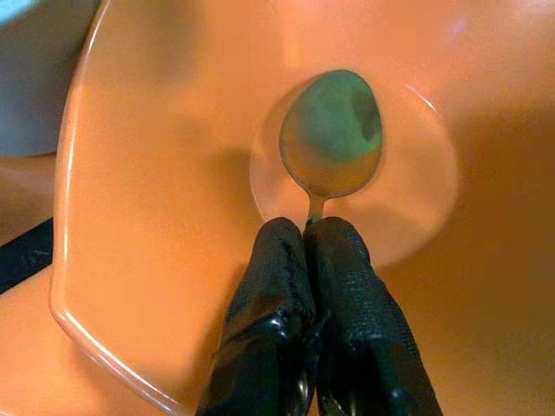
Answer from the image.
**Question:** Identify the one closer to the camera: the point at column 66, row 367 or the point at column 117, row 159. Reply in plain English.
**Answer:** Going with the point at column 117, row 159.

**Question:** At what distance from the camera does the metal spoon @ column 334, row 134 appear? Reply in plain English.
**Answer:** Depth: 0.135 m.

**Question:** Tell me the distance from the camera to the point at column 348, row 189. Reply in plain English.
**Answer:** Maybe 0.139 m.

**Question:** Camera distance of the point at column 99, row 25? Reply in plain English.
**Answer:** The point at column 99, row 25 sits about 0.101 m away.

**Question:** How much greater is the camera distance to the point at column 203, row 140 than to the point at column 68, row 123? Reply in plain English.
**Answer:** That's about 0.032 m.

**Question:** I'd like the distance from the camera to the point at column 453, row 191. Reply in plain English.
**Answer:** 0.154 m, roughly.

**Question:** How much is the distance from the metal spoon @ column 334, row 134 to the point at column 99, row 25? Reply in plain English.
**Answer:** roughly 0.085 m

